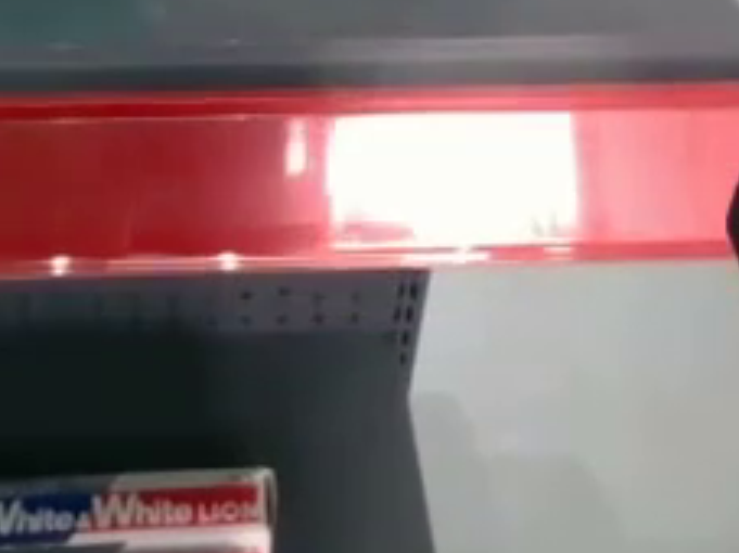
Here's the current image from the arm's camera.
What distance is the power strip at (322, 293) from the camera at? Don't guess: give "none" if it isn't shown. none
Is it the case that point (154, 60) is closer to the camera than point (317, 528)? Yep.
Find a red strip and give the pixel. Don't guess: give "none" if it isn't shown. (30, 174)
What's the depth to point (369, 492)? 56.4 centimeters.
